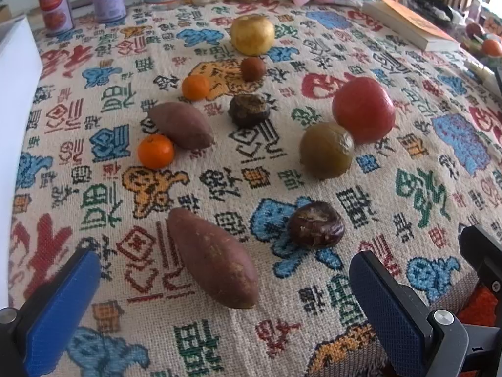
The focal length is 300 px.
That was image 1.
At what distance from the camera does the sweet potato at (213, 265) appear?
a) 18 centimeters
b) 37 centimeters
a) 18 centimeters
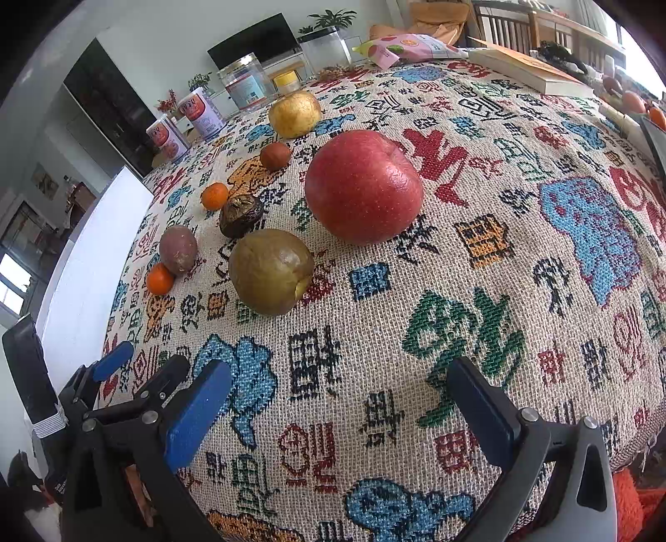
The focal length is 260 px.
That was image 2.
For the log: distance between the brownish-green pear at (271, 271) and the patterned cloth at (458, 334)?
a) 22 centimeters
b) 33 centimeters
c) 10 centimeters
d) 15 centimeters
c) 10 centimeters
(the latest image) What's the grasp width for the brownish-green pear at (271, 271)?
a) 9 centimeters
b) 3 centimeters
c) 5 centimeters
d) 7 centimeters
c) 5 centimeters
